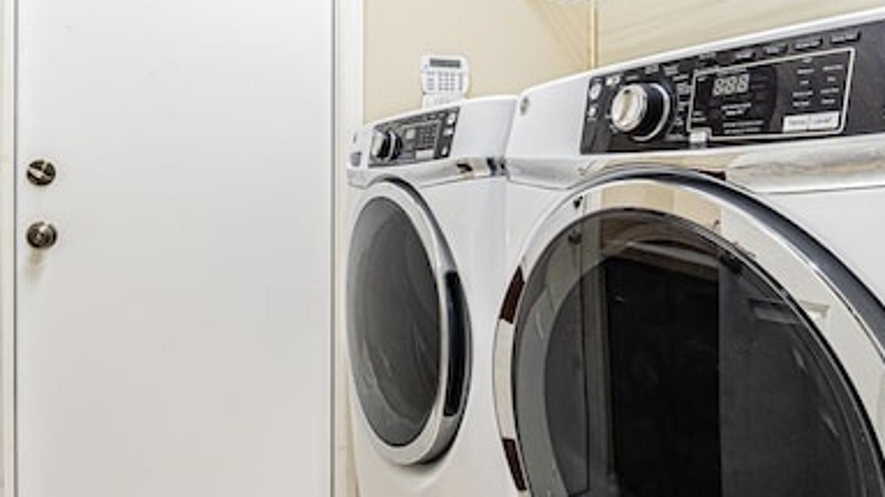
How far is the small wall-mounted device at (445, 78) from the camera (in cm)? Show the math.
Edge pixels: (445, 55), (445, 105)
True size ≈ 14.1 cm
Apparent size = 105 − 55 = 50 px
Focal length ≈ 680 px
Depth = focal length × true size / apparent size = 680 × 14.1 / 50 = 191.8 cm
